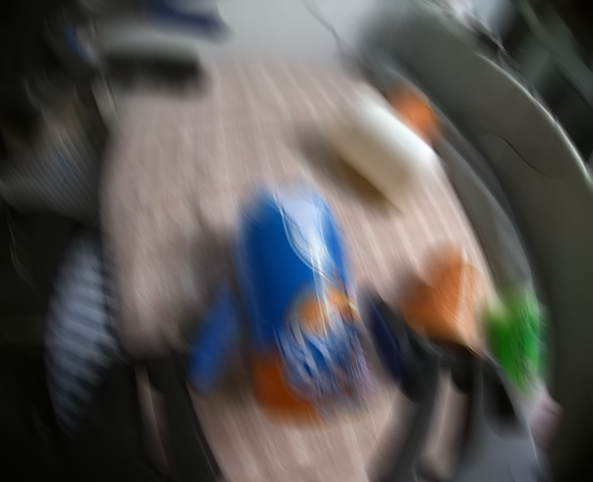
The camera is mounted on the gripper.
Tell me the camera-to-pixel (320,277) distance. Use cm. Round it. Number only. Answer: 10
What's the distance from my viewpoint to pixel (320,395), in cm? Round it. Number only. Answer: 8
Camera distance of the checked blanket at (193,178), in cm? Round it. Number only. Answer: 19
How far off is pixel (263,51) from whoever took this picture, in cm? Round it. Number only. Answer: 34
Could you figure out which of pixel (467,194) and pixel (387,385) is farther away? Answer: pixel (467,194)
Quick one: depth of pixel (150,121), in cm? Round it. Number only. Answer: 22
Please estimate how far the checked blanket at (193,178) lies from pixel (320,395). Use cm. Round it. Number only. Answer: 19
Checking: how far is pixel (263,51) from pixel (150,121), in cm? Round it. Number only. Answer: 28
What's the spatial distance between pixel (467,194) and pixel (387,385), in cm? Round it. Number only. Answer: 27
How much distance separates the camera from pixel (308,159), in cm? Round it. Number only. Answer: 23
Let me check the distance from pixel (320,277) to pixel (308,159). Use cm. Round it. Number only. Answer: 16
